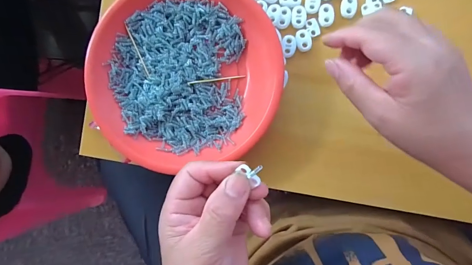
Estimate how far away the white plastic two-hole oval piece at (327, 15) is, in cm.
29.1
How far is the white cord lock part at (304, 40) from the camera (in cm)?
29.4
